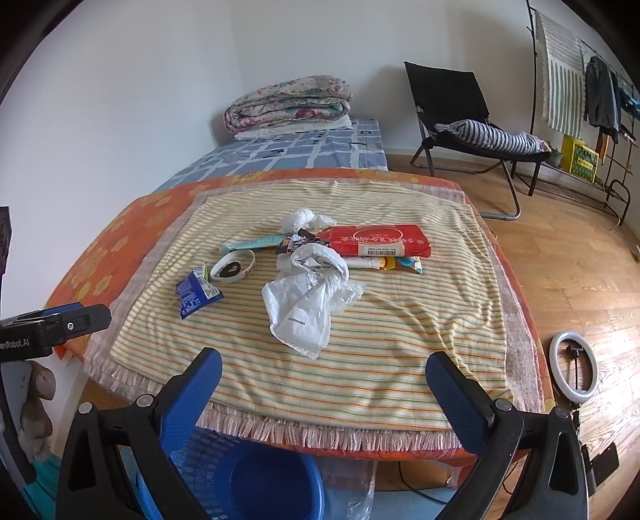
Is the wadded white tissue near (304,218) further away from the camera than the flat red wrapped packet near (380,245)? Answer: Yes
Report the depth value at the yellow striped cloth near (400,344). Answer in a sentence. Answer: The camera depth at the yellow striped cloth near (400,344) is 24.4 cm.
Work out how far the crumpled white plastic bag near (308,304) is from the camera's viewpoint. Answer in a sentence. Answer: The estimated depth of the crumpled white plastic bag near (308,304) from the camera is 25.8 cm.
Can you tell how far pixel (226,424) is from the camera? Answer in a sentence. Answer: In camera coordinates, pixel (226,424) has a depth of 20.2 cm.
I need to know: is pixel (405,336) over 58 cm from the camera? Answer: No
